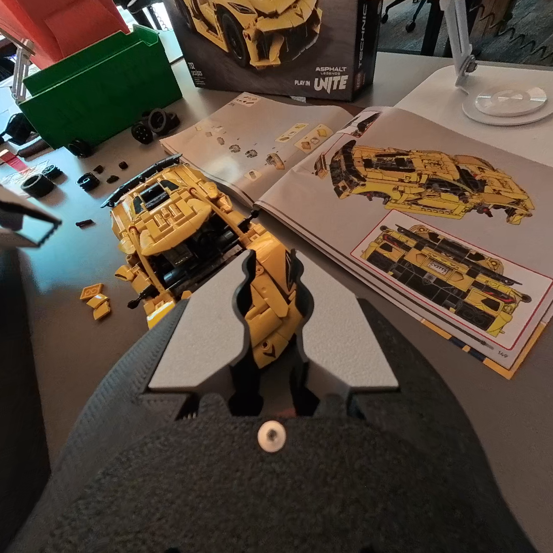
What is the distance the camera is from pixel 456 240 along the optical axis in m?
0.200

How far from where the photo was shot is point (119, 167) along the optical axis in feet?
1.350

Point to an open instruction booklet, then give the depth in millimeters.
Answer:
[374, 194], 239 millimeters

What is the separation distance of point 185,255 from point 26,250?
0.317m

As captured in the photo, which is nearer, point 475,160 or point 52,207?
point 475,160

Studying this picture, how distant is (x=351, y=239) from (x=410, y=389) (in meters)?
0.176

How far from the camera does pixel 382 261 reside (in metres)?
0.206

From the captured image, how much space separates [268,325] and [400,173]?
0.695 feet

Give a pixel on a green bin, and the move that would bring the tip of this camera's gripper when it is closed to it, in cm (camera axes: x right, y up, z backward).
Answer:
(98, 90), offset (-33.3, 33.5, -28.4)

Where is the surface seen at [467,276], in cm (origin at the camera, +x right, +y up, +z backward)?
(15.2, 0.0, -18.4)

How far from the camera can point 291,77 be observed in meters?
0.373

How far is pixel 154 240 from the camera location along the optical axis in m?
0.192

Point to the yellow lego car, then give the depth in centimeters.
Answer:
[167, 227], 20.0 centimeters

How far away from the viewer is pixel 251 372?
7.28 inches

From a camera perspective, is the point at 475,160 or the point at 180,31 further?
the point at 180,31

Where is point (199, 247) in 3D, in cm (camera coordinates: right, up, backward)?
(-7.1, 2.7, -21.6)

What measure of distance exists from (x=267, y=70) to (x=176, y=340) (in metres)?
0.483

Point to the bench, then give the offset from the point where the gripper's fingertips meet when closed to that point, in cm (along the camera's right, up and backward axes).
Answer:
[66,344], offset (-22.1, -8.7, -9.2)

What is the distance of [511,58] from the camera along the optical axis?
1.405 meters

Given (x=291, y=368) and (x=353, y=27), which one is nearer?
(x=291, y=368)

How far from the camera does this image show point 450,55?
123.7 cm
